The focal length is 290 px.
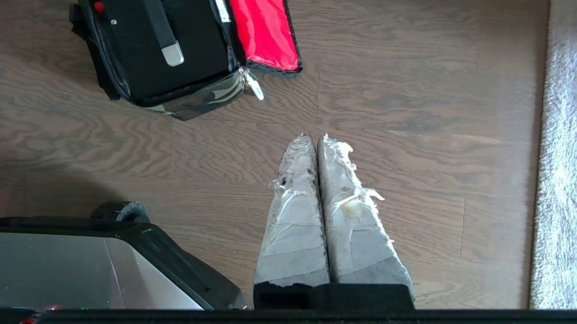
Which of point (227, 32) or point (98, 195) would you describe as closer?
point (227, 32)

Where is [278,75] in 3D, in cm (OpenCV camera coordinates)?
(-2.3, -18.1, 59.1)

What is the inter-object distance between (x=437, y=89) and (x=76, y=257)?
0.66m

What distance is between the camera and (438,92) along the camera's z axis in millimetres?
586

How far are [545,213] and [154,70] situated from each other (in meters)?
0.79

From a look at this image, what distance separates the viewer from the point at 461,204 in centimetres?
59.1

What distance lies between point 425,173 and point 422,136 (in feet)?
0.25

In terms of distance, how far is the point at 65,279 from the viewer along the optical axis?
0.36 metres

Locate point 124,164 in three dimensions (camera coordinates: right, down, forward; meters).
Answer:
(-0.346, -0.002, 0.609)

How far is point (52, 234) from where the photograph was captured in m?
0.36

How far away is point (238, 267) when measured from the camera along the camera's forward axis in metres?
0.61

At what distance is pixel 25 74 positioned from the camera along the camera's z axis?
609mm

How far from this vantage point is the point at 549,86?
579 millimetres

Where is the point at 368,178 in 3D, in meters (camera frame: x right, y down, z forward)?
(0.160, 0.028, 0.594)

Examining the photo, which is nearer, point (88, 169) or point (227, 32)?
point (227, 32)

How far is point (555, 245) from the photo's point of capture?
1.950 ft

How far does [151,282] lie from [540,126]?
748 mm

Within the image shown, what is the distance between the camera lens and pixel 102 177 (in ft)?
2.00

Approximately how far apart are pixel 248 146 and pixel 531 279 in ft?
2.13

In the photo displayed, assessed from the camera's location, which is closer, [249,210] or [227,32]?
[227,32]

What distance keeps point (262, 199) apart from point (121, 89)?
0.32 metres
